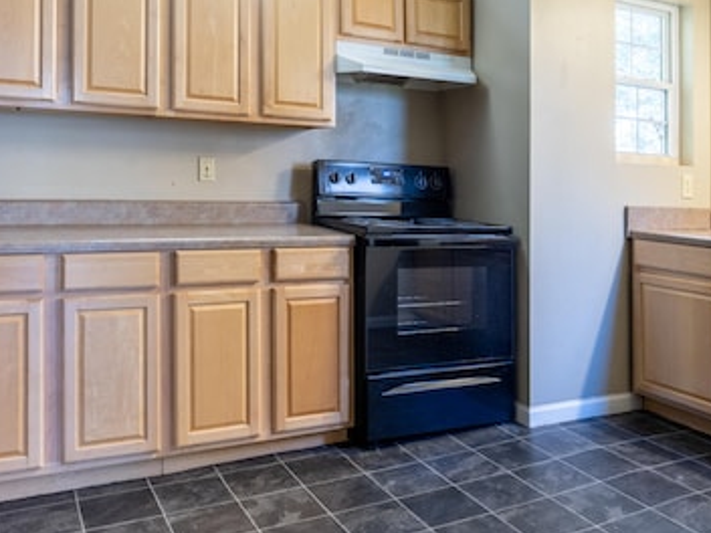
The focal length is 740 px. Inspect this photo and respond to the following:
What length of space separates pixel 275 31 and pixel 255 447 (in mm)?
1702

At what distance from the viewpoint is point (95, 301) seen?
2.61 meters

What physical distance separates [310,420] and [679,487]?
140cm

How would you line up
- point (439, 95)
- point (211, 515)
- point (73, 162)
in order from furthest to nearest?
point (439, 95) → point (73, 162) → point (211, 515)

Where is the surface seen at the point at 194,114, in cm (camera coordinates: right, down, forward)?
(-64, -62, 301)

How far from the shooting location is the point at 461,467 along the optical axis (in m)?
2.80

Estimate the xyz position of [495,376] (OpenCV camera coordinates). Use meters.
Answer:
(0.63, 0.49, 3.25)

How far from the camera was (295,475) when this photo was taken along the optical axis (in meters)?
2.77

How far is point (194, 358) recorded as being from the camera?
2.76 metres

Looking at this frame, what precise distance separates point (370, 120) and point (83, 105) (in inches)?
53.4

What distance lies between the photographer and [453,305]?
317 centimetres

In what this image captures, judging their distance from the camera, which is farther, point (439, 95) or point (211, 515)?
point (439, 95)

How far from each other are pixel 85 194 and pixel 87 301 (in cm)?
70

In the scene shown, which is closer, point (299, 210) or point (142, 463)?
point (142, 463)

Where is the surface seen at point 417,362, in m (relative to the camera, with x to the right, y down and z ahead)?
(0.26, 0.40, 3.10)

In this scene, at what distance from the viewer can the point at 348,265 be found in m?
3.01

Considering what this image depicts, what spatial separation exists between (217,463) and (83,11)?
1770 millimetres

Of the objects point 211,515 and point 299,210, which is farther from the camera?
point 299,210

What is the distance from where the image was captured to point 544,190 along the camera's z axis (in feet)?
10.6

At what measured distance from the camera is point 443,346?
10.3 ft

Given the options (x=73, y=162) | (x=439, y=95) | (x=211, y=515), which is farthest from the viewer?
(x=439, y=95)

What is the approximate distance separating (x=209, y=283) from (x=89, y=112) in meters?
0.81

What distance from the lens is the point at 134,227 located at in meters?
3.15
